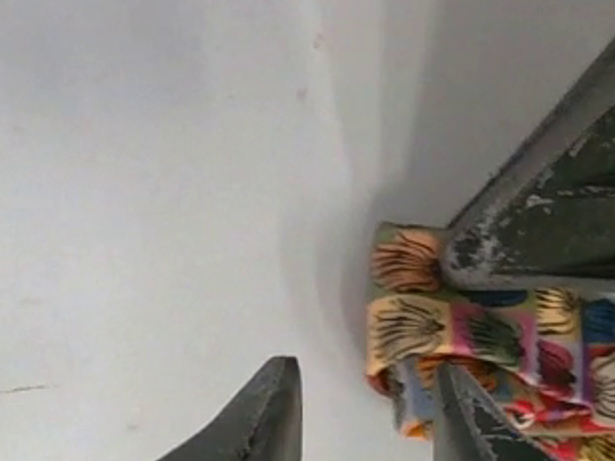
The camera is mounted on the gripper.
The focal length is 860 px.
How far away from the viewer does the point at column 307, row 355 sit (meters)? 0.211
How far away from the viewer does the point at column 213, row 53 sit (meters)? 0.214
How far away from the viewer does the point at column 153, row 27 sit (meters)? 0.211
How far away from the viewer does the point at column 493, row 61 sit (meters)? 0.236
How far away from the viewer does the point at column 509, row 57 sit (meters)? 0.237
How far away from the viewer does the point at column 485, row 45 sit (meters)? 0.235
